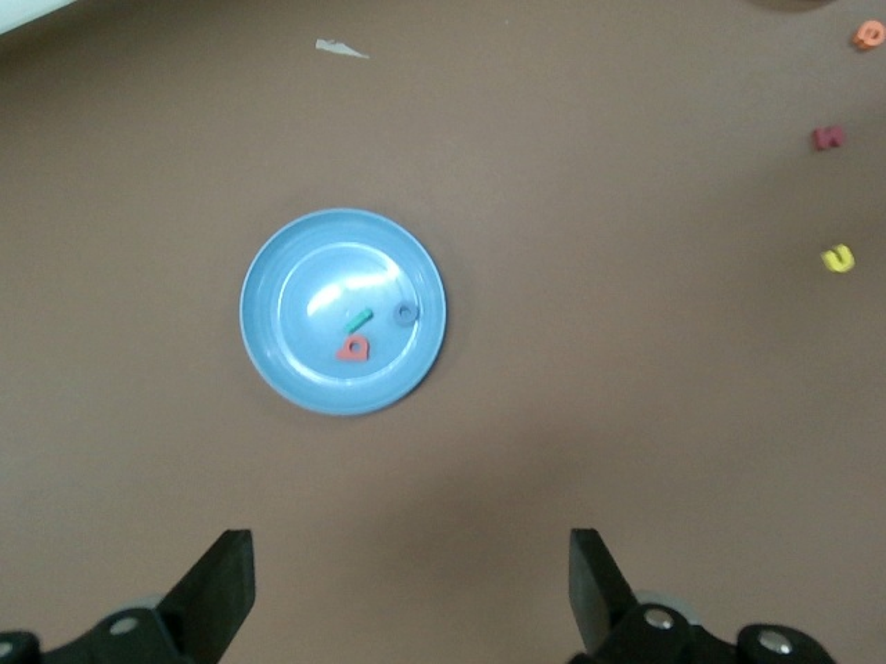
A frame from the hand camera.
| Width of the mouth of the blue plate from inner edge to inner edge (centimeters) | 18.8 |
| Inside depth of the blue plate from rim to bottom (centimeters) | 1.7 |
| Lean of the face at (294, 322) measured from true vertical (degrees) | 88 |
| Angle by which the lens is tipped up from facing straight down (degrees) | 1 |
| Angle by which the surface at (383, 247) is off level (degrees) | 24 |
